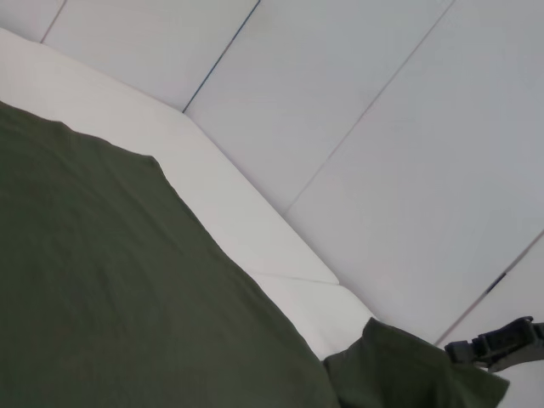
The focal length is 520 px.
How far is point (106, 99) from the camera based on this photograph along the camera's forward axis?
0.90 meters

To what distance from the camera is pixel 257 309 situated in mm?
592

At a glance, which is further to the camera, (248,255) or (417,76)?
(417,76)

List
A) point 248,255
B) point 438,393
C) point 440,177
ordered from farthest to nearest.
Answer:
point 440,177
point 248,255
point 438,393

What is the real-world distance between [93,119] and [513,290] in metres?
0.68

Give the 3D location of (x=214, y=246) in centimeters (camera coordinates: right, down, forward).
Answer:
(-6.7, 5.1, 67.3)

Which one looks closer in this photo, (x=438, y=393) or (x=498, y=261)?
(x=438, y=393)

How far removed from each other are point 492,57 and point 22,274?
77.2 centimetres

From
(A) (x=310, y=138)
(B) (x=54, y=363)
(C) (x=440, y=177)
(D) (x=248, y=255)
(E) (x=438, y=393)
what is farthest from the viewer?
(A) (x=310, y=138)

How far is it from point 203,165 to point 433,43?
1.504 ft

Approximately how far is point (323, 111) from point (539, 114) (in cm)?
37.6

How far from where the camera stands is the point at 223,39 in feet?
3.75

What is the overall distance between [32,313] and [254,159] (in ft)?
2.52

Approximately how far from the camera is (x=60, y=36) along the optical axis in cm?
92.1

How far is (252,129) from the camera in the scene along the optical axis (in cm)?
110.8

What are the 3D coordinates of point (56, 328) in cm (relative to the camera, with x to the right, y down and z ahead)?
(-14.7, 8.5, 36.6)

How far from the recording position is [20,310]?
358mm

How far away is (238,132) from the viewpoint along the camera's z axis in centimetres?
112.9

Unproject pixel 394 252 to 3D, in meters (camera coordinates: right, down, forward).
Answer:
(0.224, 0.078, 0.905)

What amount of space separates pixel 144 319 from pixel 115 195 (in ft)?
0.68

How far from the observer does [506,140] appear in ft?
2.70

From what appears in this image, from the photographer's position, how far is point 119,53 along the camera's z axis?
1012 mm

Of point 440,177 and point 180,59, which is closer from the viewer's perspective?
point 440,177
